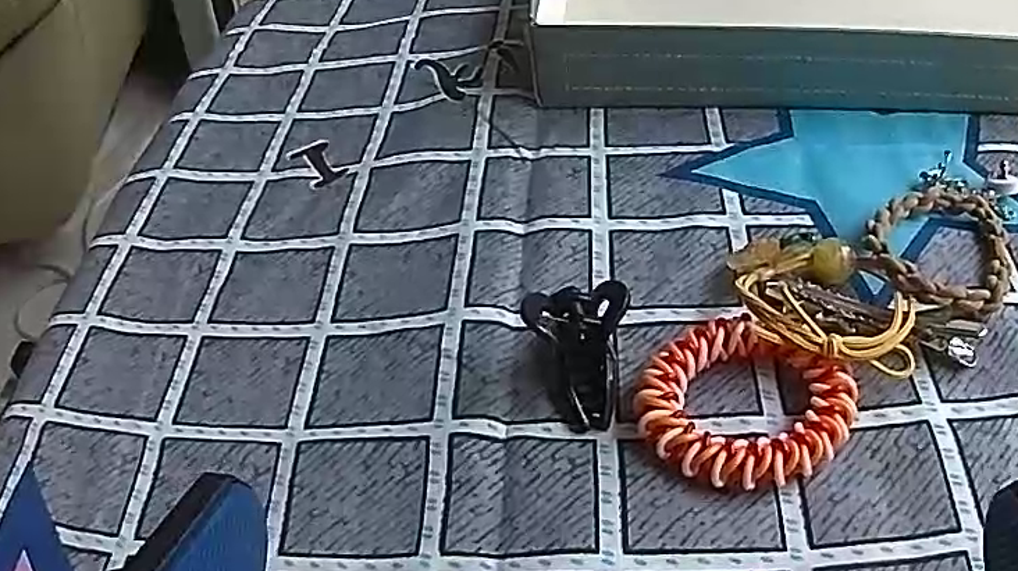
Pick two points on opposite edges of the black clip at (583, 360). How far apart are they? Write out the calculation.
Physical span ≈ 3.7 cm
Endpoints: (571, 287), (595, 430)
Apparent span = √((595 − 571)² + (430 − 287)²) = 145 px
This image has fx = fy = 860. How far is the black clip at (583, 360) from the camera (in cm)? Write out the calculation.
Distance = focal length × physical span / apparent span = 860 × 3.7 / 145 = 21.9 cm
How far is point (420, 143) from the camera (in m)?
0.309
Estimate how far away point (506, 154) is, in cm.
30.3
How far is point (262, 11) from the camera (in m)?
0.407
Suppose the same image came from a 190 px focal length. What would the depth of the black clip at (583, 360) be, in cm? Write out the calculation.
Distance = focal length × physical span / apparent span = 190 × 3.7 / 145 = 4.8 cm
